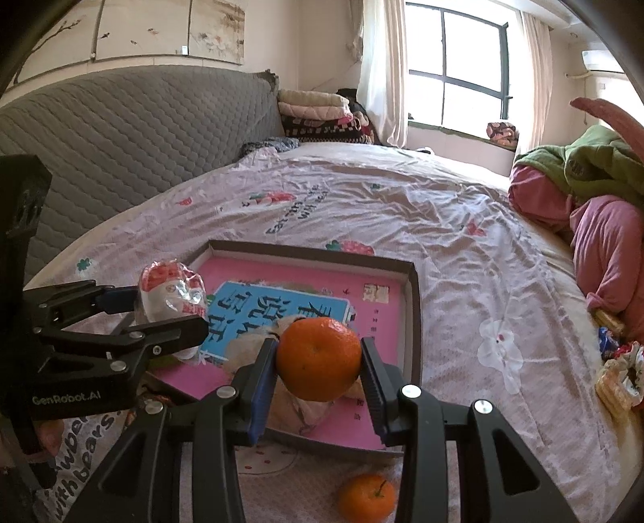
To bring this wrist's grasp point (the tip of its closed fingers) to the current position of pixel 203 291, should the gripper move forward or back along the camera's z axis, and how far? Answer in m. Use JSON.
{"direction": "forward", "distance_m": 0.028}

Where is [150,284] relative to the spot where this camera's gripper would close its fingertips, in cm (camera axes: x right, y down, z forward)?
(-11.0, -3.5, 0.3)

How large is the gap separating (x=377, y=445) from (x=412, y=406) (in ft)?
0.373

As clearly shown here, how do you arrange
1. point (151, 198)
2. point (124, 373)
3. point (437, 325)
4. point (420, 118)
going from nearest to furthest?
point (124, 373) → point (437, 325) → point (151, 198) → point (420, 118)

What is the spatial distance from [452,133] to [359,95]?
1.070 metres

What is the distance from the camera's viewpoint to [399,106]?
6.244 ft

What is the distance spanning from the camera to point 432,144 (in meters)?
2.177

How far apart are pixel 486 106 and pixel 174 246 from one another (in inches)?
145.66

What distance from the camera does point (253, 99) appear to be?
3.882 feet

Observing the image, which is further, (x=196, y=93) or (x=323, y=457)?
(x=196, y=93)

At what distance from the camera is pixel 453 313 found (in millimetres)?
265

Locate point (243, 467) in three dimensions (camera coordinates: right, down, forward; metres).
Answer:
(-0.056, 0.135, 0.136)

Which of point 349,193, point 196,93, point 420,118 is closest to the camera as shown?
point 349,193

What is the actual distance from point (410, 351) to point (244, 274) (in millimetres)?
235

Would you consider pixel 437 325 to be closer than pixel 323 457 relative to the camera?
No

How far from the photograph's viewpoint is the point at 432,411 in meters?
0.066

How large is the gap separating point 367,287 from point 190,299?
0.213 m

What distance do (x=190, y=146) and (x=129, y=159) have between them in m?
0.324

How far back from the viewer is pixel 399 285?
297mm

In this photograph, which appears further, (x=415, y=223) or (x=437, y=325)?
(x=415, y=223)

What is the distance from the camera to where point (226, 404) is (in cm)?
7.2

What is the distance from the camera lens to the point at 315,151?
46.15 inches

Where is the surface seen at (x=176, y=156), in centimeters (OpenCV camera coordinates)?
(-58.3, -51.0, 78.7)

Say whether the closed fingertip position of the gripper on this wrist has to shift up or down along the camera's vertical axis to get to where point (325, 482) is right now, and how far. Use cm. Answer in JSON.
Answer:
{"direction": "down", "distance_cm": 10.4}

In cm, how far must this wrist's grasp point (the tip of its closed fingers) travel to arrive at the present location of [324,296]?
16.3

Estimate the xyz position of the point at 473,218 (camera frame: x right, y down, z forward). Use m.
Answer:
(0.344, -0.143, 0.465)

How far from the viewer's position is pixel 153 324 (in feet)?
0.358
